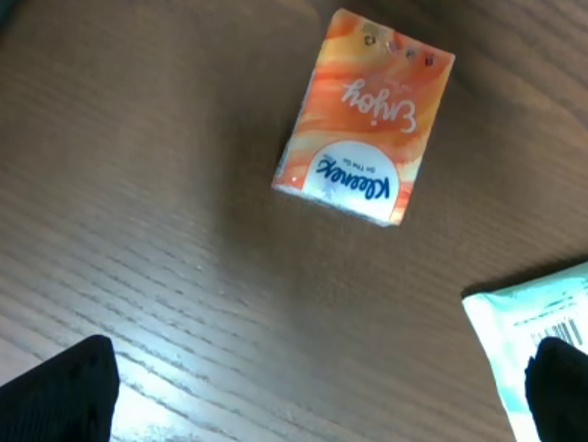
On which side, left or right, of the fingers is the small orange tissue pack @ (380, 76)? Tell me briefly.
That's right.

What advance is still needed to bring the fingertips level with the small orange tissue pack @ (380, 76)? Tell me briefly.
12.3 centimeters forward.

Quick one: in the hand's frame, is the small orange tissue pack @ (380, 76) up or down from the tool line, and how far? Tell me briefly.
Go 2.8 centimeters up.

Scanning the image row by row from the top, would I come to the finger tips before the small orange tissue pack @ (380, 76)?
No.

